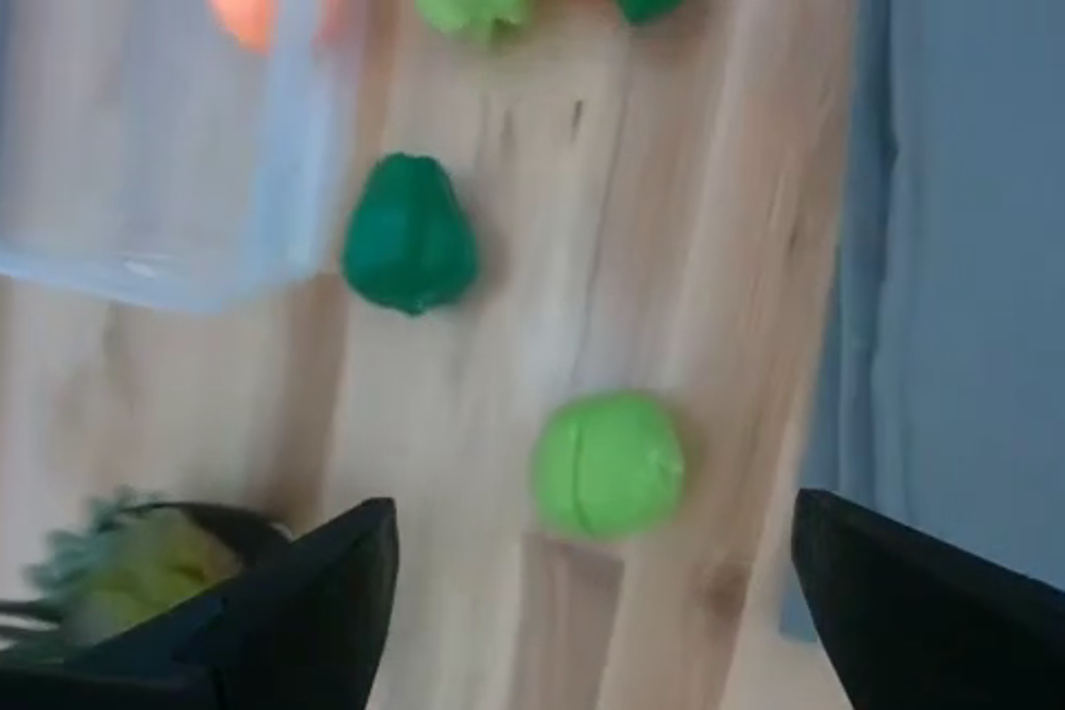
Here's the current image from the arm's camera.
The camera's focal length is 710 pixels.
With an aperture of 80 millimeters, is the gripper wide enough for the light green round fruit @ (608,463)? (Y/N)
Y.

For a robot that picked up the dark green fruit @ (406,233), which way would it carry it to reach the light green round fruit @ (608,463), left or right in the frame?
right

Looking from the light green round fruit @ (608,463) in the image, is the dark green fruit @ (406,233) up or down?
up

